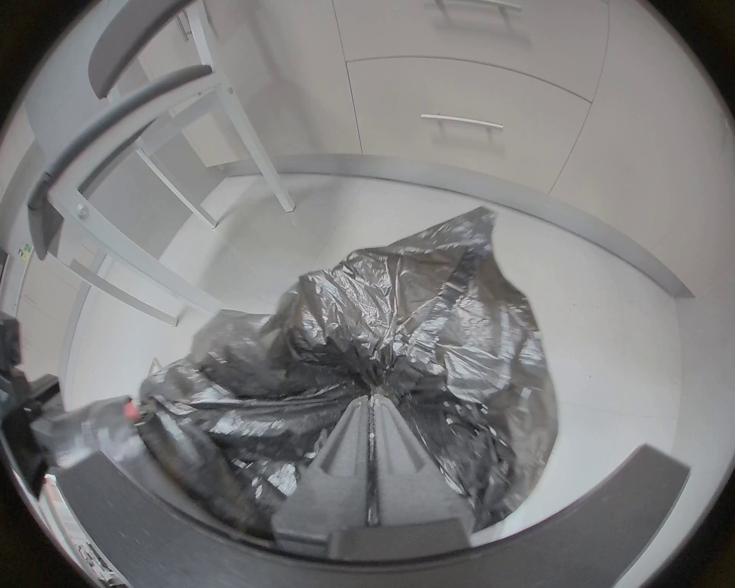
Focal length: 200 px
Can you tell if the spot at (x=302, y=187) is closer to the camera than the spot at (x=499, y=182)? (Y/N)
Answer:
N
Which of the spot at (x=219, y=291) and the spot at (x=334, y=167) is at the front, depth-wise?
Answer:
the spot at (x=219, y=291)
In the actual world, the spot at (x=325, y=169) is how far from the spot at (x=252, y=169)? A rough figure will do.
Answer:
386 millimeters
What's the extra depth of the spot at (x=252, y=169) beyond the spot at (x=244, y=242)? A rough figure will do.
Answer:
162 millimeters
Distance of the spot at (x=325, y=169) from camera < 300 millimeters? (Y/N)
Answer:
N
